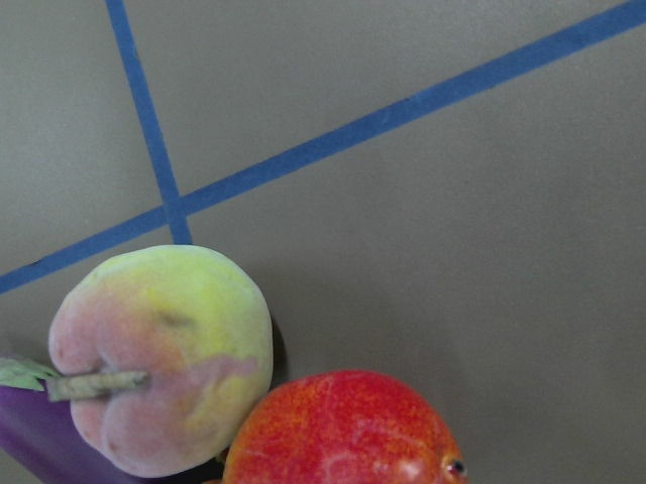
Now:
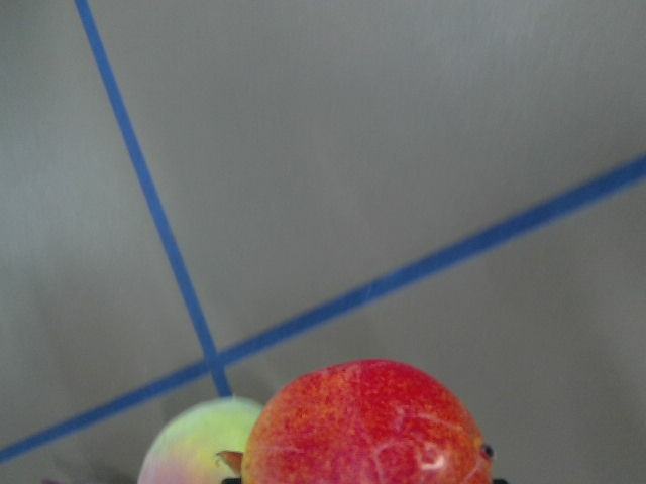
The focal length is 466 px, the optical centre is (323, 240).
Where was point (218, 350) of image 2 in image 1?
[181, 193]
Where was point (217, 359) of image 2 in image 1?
[178, 205]
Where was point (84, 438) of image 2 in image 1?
[2, 304]
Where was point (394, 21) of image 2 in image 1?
out of view
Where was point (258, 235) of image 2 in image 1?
[248, 48]
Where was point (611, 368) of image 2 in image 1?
out of view
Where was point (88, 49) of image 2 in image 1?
out of view
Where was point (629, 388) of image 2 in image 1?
out of view
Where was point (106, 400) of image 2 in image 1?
[34, 258]
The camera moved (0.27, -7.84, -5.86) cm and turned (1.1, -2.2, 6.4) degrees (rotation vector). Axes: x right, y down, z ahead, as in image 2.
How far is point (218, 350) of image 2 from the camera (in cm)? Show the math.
Same point in image 1: (181, 193)
Lens distortion: small
Corrected for the turn = (181, 193) rotated by (-1.1, 2.2, -6.4) degrees = (197, 217)
Shift in y = 217 - 350 = -133 px
Pixels from centre = 217 - 240 = -23 px
Depth = (focal length * move down - pixels from centre * move ahead) / shift = (466 * (-7.84) - (-23) * (-5.86)) / (-133) = (-3653.44 - 134.78) / (-133) = -3788.22 / (-133) = 28.5 cm
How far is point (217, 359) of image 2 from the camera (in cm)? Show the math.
Same point in image 1: (178, 205)
Lens distortion: small
Corrected for the turn = (178, 205) rotated by (-1.1, 2.2, -6.4) degrees = (195, 229)
Shift in y = 229 - 359 = -130 px
Pixels from centre = 229 - 240 = -11 px
Depth = (focal length * move down - pixels from centre * move ahead) / shift = (466 * (-7.84) - (-11) * (-5.86)) / (-130) = (-3653.44 - 64.46) / (-130) = -3717.9 / (-130) = 28.6 cm
